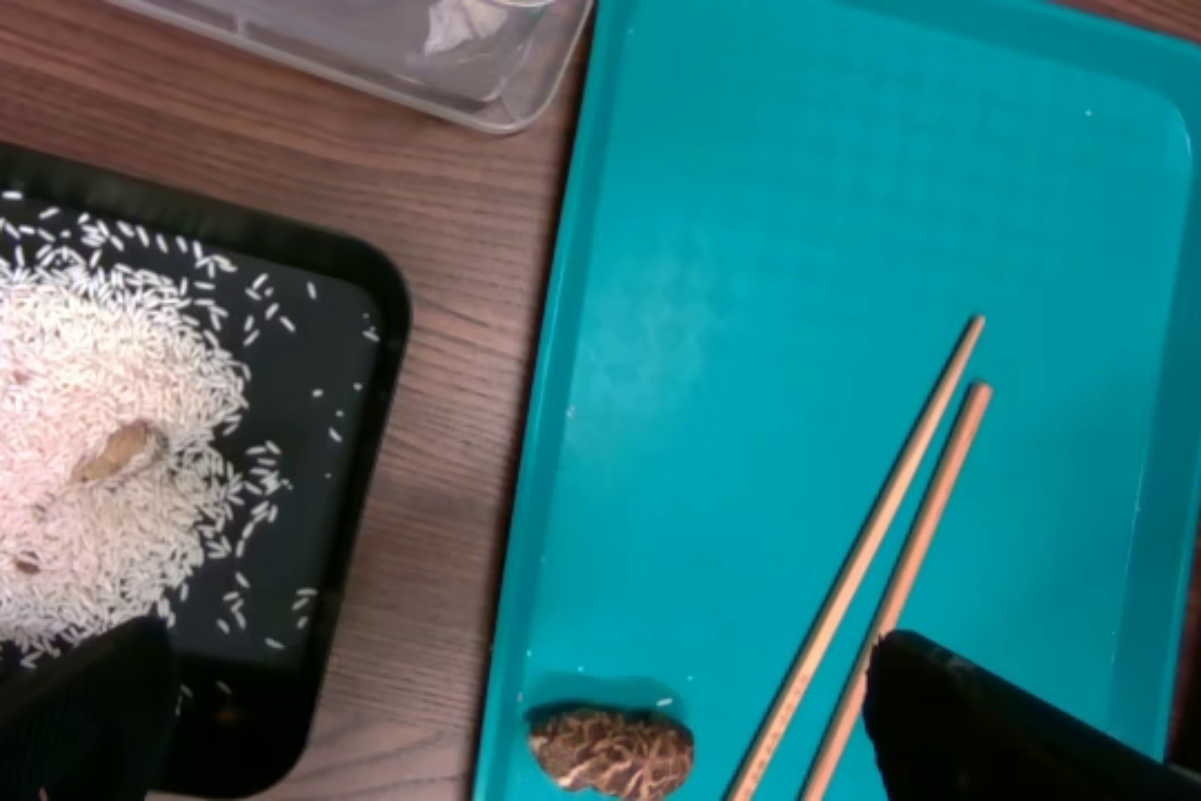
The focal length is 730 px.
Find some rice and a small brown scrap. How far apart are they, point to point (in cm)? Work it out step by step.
Rice: pixel (65, 354), depth ≈ 24.8 cm
Small brown scrap: pixel (608, 753), depth ≈ 26.2 cm
Offset across the image ≈ 23.8 cm
Depth offset = 26.2 − 24.8 = 1.4 cm
Straight-line distance = √(offset across the image² + depth offset²) = √(23.8² + 1.4²) = 23.8 cm
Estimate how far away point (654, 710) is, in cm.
29.1
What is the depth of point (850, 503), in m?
0.303
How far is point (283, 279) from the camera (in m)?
0.264
